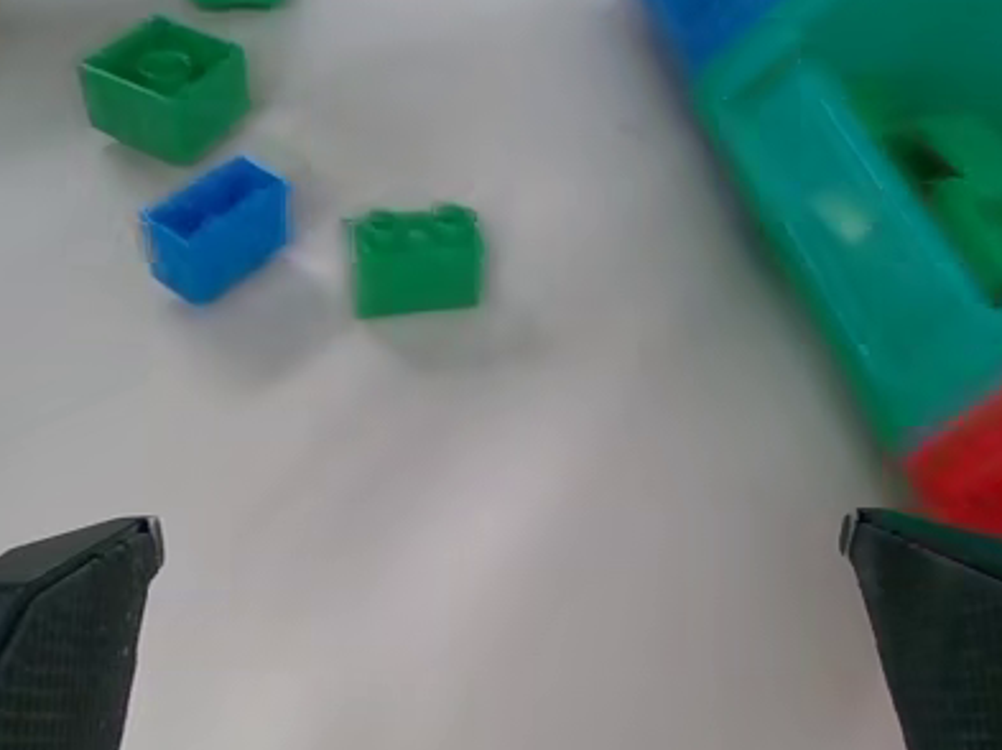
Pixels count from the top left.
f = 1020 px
Q1. Wider than 0.01 metres? I mean the narrow green block at (419, 261). Answer yes or no.
A1. yes

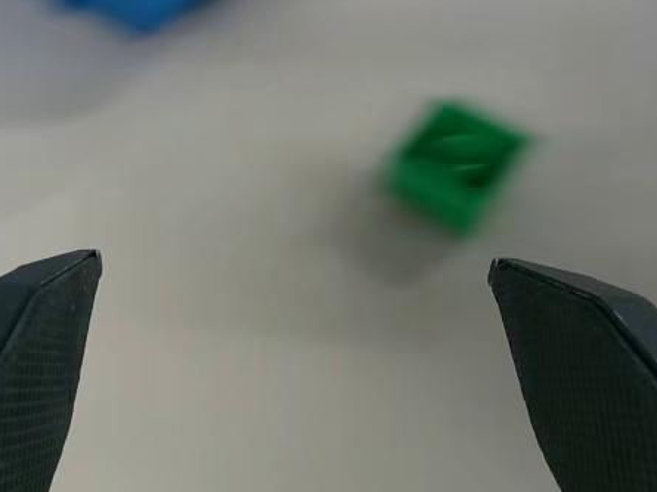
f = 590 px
Q2. Wider than 0.07 metres? I mean the green block. Answer yes or no.
A2. no

